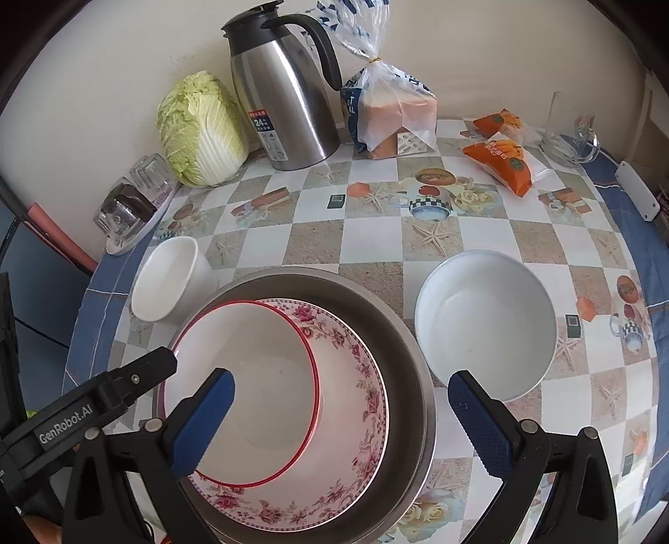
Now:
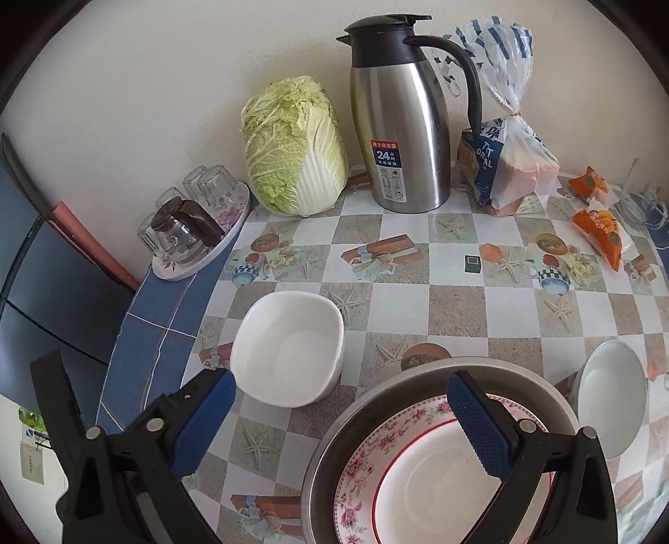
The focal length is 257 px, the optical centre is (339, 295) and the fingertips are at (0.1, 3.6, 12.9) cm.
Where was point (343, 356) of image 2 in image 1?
[201, 282]
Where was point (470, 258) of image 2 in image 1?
[335, 197]
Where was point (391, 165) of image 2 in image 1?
[267, 130]
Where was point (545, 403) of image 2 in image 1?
[364, 309]
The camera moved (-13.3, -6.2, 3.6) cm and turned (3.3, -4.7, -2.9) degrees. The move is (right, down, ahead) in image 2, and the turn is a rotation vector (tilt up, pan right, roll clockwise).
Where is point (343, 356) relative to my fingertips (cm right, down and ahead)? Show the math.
In image 1: (201, 282)
Lens distortion: too large to triangulate
Depth by eye ≈ 22.9 cm
Right of the camera ≈ 0.4 cm
Down from the camera ≈ 5.6 cm
Offset = (right, down, depth) − fingertips = (0.4, 5.6, 22.9) − (0.1, 3.6, 12.9) = (0.3, 2.0, 10.0) cm
Is that point where the fingertips would close? no
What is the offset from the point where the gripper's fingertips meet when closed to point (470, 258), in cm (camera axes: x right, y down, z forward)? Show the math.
In image 1: (335, 197)
Lens distortion: too large to triangulate
Depth by eye ≈ 28.3 cm
Right of the camera ≈ 16.0 cm
Down from the camera ≈ -4.4 cm
Offset = (right, down, depth) − fingertips = (16.0, -4.4, 28.3) − (0.1, 3.6, 12.9) = (15.9, -8.0, 15.4) cm
Is that point where the fingertips would close? no
